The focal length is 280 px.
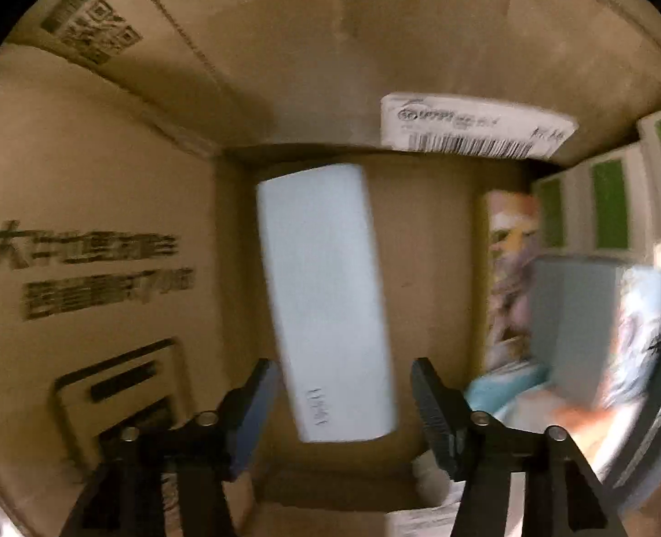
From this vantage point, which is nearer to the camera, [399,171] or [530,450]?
[530,450]

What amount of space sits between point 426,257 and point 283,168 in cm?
10.7

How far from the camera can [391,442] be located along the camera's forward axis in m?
0.165

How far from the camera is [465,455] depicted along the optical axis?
0.058 meters

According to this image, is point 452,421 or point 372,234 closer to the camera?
point 452,421

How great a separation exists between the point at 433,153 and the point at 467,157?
0.020 m

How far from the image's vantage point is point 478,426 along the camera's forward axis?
0.215 ft

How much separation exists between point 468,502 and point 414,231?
138 mm

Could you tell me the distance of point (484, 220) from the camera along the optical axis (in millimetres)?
138

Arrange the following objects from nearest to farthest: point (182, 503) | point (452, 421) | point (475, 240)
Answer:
point (182, 503)
point (452, 421)
point (475, 240)

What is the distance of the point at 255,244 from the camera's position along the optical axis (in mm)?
181

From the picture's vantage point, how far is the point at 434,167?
15.0 centimetres

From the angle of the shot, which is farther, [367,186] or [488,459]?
[367,186]

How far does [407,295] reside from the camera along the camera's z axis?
158 mm

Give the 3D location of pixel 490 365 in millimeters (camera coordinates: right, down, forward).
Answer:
(91, 54, 135)

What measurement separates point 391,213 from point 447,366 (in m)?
0.098

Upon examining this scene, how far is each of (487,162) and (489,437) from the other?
0.476ft

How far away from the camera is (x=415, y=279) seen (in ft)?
0.514

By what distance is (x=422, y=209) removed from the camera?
15.4 centimetres

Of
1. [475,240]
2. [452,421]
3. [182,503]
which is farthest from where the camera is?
[475,240]

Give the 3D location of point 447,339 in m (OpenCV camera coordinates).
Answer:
(0.069, 0.041, 0.152)

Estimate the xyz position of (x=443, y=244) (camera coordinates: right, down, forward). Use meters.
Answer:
(0.064, -0.014, 0.151)

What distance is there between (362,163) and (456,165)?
5.7 centimetres
